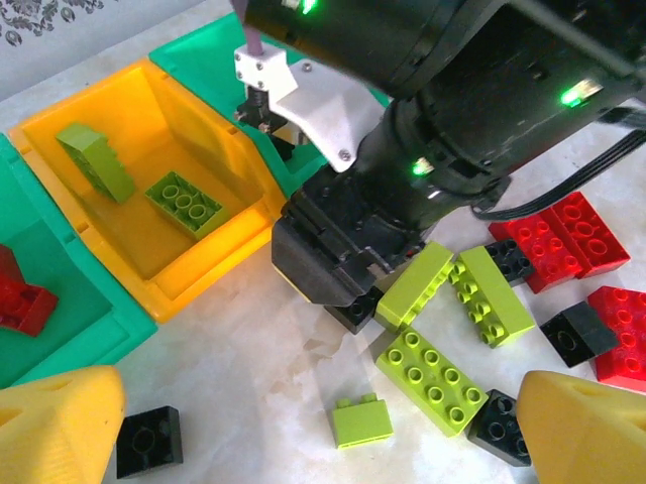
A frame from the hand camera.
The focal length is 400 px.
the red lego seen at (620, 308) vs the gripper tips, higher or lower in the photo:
higher
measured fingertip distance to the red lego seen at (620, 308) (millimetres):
267
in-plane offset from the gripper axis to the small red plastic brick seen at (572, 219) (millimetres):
right 193, down 42
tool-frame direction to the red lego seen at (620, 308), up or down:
down
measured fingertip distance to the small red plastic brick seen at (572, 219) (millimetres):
289
